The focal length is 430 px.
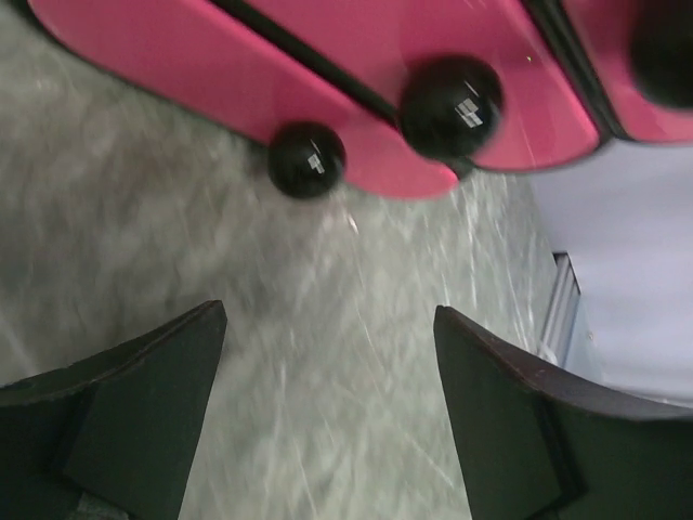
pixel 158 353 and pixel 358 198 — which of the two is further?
pixel 358 198

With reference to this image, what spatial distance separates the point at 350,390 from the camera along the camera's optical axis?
0.22 m

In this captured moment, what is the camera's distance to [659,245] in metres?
0.47

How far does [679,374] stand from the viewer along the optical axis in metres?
0.59

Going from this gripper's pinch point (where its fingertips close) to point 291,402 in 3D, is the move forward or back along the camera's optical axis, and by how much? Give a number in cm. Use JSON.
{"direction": "forward", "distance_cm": 4.4}

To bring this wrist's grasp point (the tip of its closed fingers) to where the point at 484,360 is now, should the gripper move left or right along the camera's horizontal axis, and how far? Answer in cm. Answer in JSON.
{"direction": "right", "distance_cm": 3.7}

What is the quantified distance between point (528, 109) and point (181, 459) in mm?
149

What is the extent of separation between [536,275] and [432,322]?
225 millimetres

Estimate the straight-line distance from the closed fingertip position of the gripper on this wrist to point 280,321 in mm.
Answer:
49

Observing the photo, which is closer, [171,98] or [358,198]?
[171,98]

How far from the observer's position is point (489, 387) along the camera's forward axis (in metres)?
0.09

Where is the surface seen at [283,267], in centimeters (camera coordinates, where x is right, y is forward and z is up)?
(-2.8, 19.3, -0.2)

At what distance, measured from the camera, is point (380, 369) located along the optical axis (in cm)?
24.3

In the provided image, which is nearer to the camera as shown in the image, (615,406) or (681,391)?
(615,406)

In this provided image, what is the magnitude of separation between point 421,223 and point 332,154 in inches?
5.57

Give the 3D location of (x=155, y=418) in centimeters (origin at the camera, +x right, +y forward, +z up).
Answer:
(-4.3, 9.6, -3.6)

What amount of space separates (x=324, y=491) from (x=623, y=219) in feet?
1.45

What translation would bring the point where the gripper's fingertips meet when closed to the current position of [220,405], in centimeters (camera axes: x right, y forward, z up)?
(-4.3, 1.7, -3.9)

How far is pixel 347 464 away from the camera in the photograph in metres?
0.22

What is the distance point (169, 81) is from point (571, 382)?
0.14 m

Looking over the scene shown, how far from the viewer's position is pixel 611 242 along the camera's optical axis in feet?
1.63

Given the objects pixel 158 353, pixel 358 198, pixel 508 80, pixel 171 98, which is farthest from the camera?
pixel 358 198

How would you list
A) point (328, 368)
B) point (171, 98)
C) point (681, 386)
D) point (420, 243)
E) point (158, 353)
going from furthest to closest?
point (681, 386), point (420, 243), point (328, 368), point (171, 98), point (158, 353)

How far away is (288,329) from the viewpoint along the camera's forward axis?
0.638 ft

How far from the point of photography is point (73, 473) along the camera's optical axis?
6.7 centimetres

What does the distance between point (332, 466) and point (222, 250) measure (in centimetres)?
12.2

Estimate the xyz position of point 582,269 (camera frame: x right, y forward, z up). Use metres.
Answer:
(0.308, 0.546, -0.008)
